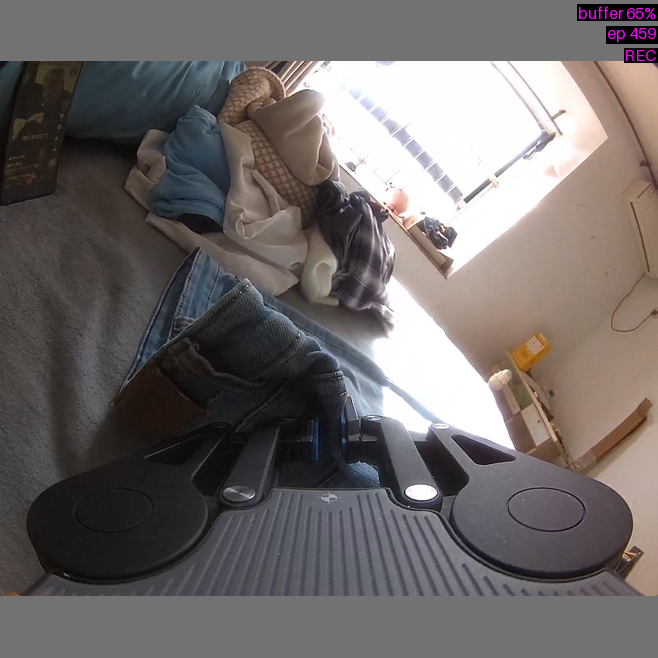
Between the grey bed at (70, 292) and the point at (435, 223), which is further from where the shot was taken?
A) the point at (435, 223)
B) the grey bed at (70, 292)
A
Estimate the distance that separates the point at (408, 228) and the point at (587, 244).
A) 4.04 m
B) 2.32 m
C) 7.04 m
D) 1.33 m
D
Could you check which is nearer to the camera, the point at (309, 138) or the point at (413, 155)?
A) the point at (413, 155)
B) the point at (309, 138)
B
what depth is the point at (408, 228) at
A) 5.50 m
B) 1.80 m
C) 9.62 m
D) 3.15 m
B
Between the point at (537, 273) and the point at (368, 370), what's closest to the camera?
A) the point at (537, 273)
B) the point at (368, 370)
B
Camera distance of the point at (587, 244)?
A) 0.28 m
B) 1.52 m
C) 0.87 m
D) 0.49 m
B
